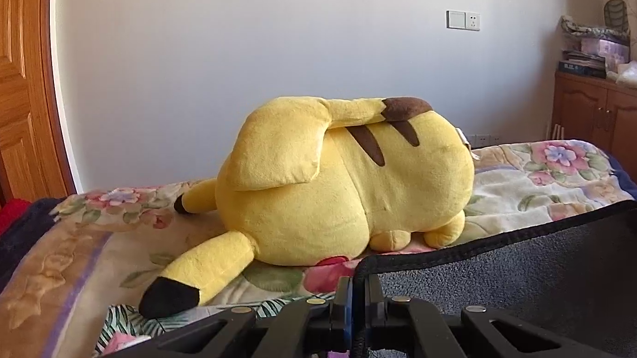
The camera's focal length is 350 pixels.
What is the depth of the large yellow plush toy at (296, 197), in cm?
46.0
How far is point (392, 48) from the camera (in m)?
1.354
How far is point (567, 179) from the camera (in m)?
0.720
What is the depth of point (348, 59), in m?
1.342
